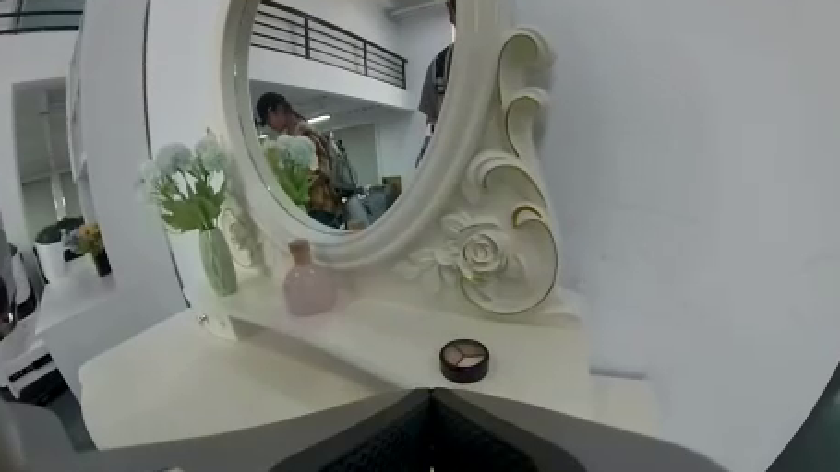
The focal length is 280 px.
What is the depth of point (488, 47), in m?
0.242
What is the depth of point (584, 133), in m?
0.279
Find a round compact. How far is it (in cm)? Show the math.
Pixel: (464, 360)
Edge pixels: (440, 361), (488, 361)
Size in pixels = 488 − 440 = 48 px
Actual size ≈ 4.6 cm
Distance from the camera = focal length × actual size ÷ size in pixels = 280 × 4.6 ÷ 48 = 26.8 cm
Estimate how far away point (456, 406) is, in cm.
9.5
